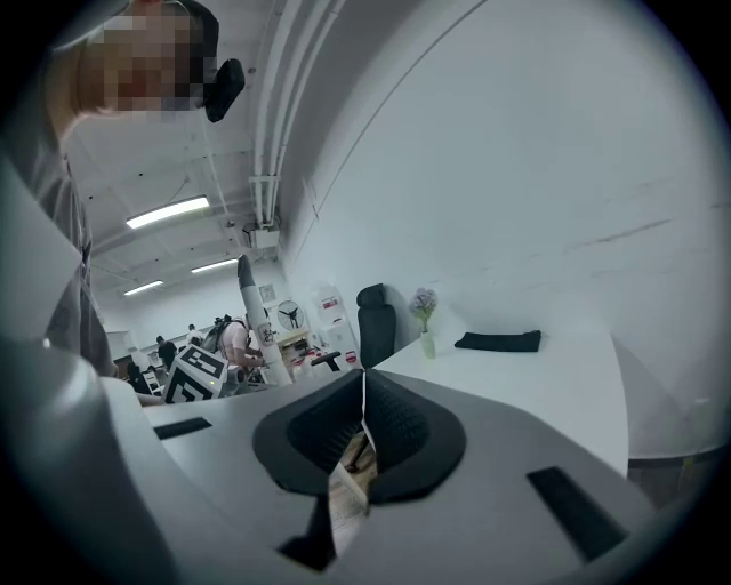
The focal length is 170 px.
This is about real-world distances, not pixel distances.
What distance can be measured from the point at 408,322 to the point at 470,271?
0.560m

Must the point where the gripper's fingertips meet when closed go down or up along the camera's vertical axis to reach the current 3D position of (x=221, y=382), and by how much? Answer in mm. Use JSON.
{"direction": "down", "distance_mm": 56}

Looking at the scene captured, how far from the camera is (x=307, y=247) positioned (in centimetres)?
251.7

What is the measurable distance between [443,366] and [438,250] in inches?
21.01

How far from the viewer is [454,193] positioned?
0.649 metres

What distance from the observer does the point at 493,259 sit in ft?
1.962

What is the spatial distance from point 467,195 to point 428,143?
1.075ft

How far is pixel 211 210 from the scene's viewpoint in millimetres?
2489

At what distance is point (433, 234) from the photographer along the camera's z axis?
0.805m

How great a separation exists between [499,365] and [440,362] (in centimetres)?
24.1

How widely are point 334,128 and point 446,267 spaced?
59.90 inches

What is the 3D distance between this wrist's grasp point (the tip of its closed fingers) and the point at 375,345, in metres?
1.198

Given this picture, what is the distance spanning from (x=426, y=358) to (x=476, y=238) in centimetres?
57.4

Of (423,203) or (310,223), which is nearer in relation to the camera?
(423,203)

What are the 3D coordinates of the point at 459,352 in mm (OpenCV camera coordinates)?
(410, 281, 679)

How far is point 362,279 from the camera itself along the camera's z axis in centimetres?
147.6

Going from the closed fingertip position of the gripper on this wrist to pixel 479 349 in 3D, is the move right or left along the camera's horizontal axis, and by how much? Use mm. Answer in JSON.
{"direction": "right", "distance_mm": 486}

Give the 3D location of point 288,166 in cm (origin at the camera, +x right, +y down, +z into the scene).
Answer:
(-130.2, -205.4, 240.7)

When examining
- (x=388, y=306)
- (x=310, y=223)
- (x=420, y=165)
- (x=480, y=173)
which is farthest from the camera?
(x=310, y=223)

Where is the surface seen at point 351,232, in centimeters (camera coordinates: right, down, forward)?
(-12.5, -47.5, 142.2)

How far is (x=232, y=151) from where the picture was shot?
5.665ft

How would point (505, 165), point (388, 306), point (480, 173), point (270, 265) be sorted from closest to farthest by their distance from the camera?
point (505, 165)
point (480, 173)
point (388, 306)
point (270, 265)

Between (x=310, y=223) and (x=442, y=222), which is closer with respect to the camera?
(x=442, y=222)

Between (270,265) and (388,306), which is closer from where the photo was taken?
(388,306)

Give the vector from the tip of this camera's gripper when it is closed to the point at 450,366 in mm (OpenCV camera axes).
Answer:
(342, 255, 505)

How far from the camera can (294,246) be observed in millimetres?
3221

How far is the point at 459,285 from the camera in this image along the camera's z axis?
29.85 inches
